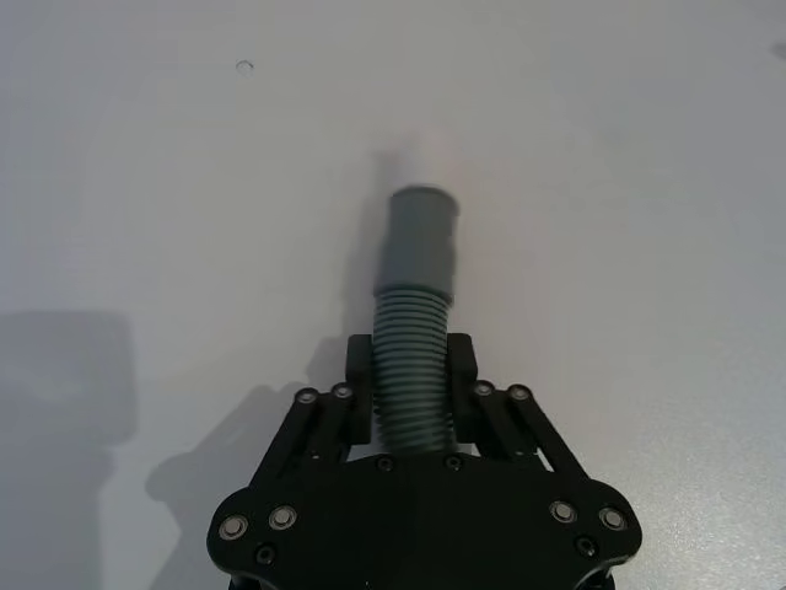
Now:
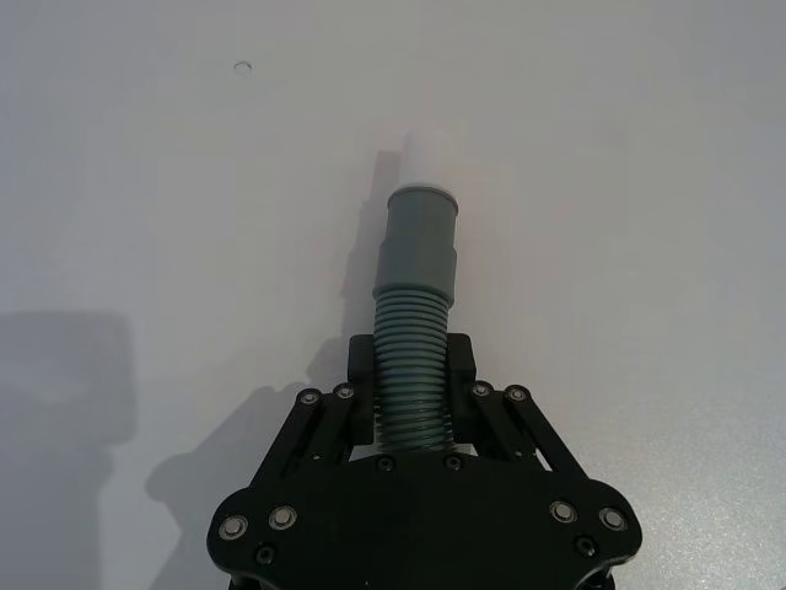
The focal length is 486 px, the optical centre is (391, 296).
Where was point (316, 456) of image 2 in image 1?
[315, 456]
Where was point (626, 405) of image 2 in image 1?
[627, 403]
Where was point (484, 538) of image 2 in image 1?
[486, 536]
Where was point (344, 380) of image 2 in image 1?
[342, 379]
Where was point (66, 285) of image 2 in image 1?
[66, 285]
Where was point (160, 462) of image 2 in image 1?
[159, 462]
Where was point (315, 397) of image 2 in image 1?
[312, 397]
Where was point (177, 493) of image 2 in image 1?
[177, 493]
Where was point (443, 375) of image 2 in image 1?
[444, 374]
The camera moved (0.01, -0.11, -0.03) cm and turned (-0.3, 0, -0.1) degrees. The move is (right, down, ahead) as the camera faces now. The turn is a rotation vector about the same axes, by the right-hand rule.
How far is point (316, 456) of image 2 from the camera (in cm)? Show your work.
Match in image 1: (315, 456)
Lens distortion: small
Without the rotation = (315, 456) rotated by (0.3, 0, 0.1) degrees = (315, 453)
Parallax in y = 453 - 456 = -3 px, too small to triangulate
Estimated depth ≈ 13.2 cm
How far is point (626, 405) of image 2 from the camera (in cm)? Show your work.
Match in image 1: (627, 403)
Lens distortion: small
Without the rotation = (627, 403) rotated by (0.3, 0, 0.1) degrees = (627, 401)
Parallax in y = 401 - 405 = -4 px, too small to triangulate
Estimated depth ≈ 17.0 cm
